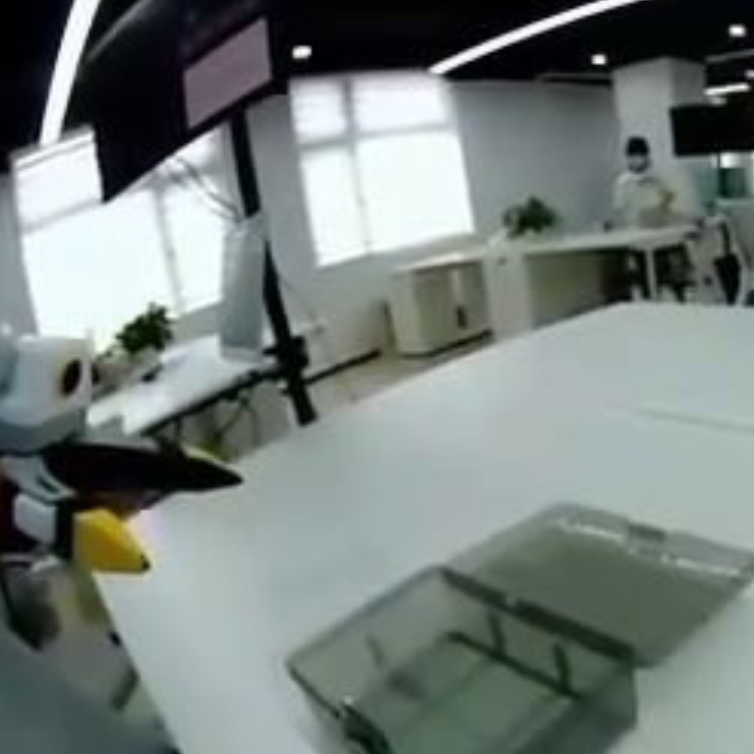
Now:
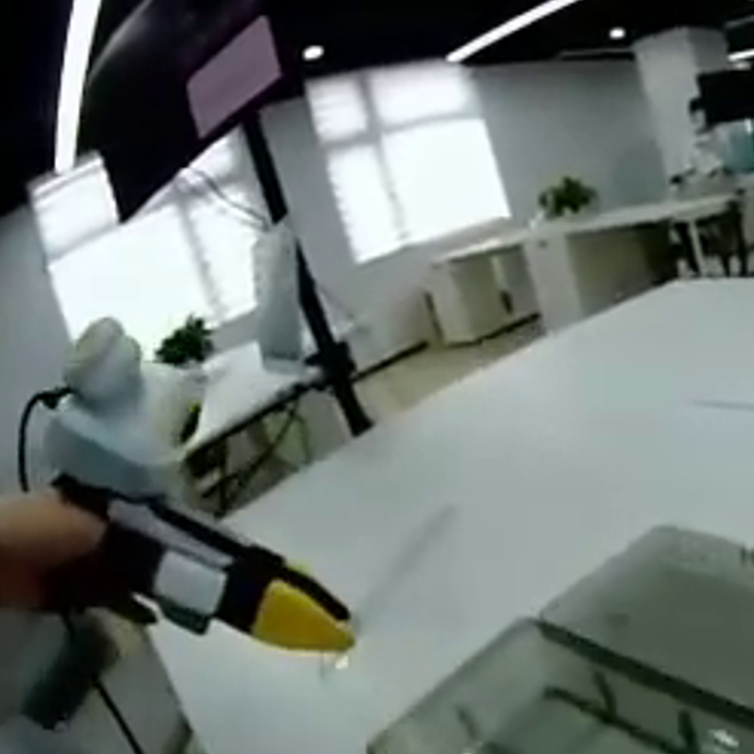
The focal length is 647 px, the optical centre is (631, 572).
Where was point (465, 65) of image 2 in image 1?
[447, 78]
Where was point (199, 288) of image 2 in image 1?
[165, 275]
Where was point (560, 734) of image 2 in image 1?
[455, 668]
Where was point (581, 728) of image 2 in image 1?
[473, 663]
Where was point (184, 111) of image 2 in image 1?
[178, 100]
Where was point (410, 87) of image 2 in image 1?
[391, 95]
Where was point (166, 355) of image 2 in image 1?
[125, 340]
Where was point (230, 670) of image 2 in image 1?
[172, 615]
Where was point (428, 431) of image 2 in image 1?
[369, 423]
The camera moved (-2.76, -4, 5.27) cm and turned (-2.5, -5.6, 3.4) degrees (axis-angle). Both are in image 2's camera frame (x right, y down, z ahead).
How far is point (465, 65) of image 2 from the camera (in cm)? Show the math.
Match in image 1: (447, 78)
Lens distortion: too large to triangulate
Estimated depth ≈ 415.7 cm
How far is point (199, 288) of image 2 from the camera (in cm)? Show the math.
Match in image 1: (165, 275)
Lens distortion: too large to triangulate
Estimated depth ≈ 347.9 cm
